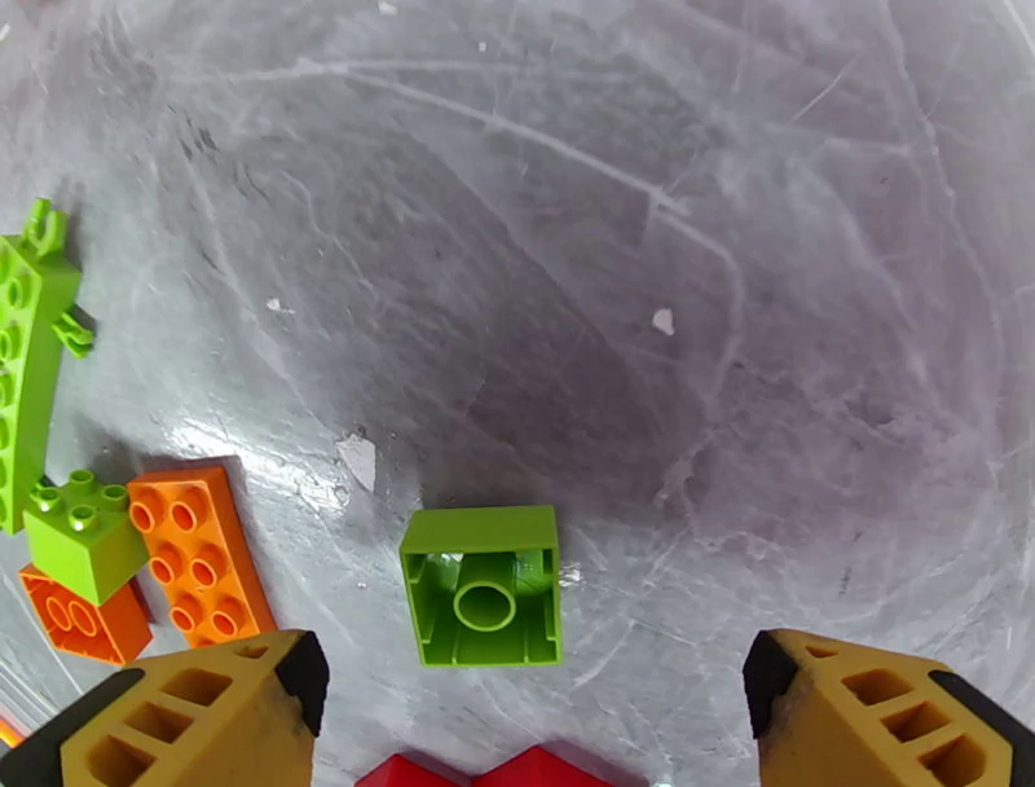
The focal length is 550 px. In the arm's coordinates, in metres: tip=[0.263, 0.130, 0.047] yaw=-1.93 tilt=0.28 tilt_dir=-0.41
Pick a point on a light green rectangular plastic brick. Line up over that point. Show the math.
Light green rectangular plastic brick: pixel (479, 567)
Spot straight below the gripper: (540, 611)
Offset right in the image ~ -0.012 m
Offset up in the image ~ 0.009 m
Image right, in the arm's axes = (cos(yaw), sin(yaw)) = (cos(-1.93), sin(-1.93)) = (-0.352, -0.936)
Image up, in the arm's axes = (-sin(yaw), cos(yaw)) = (0.936, -0.352)
Move = offset right * image right + offset up * image up = -0.012 * (-0.352, -0.936) + 0.009 * (0.936, -0.352) = (0.013, 0.008) m
Target = tip + move = (0.263, 0.130) + (0.013, 0.008) = (0.276, 0.138) m
Length of the move = sqrt(0.013**2 + 0.008**2) = 0.015 m
Already lined up (within 0.02 m)? 0.015 < 0.02, so yes
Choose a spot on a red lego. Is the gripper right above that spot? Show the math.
Red lego: pixel (533, 769)
Spot straight below the gripper: (540, 611)
Offset right in the image ~ -0.002 m
Offset up in the image ~ -0.071 m
Image right, in the arm's axes = (cos(yaw), sin(yaw)) = (cos(-1.93), sin(-1.93)) = (-0.352, -0.936)
Image up, in the arm's axes = (-sin(yaw), cos(yaw)) = (0.936, -0.352)
Move = offset right * image right + offset up * image up = -0.002 * (-0.352, -0.936) + (-0.071) * (0.936, -0.352) = (-0.066, 0.027) m
Target = tip + move = (0.263, 0.130) + (-0.066, 0.027) = (0.197, 0.157) m
Length of the move = sqrt((-0.066)**2 + 0.027**2) = 0.071 m
Lined up (within 0.02 m)? 0.071 >= 0.02, so no
